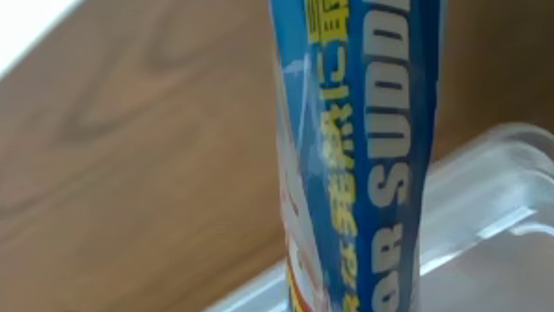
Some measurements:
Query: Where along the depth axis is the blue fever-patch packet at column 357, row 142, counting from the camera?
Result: 70 millimetres
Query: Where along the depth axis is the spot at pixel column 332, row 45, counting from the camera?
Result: 70 millimetres
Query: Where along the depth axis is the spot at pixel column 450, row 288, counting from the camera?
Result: 310 millimetres
